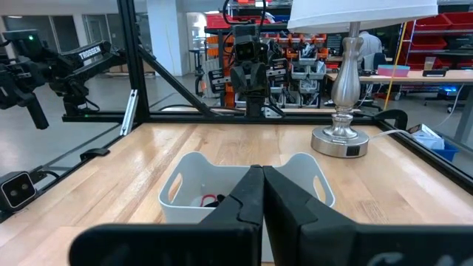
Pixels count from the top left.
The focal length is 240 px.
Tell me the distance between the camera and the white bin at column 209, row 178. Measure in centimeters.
Around 36.4 cm.
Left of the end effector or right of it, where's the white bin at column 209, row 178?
Left.
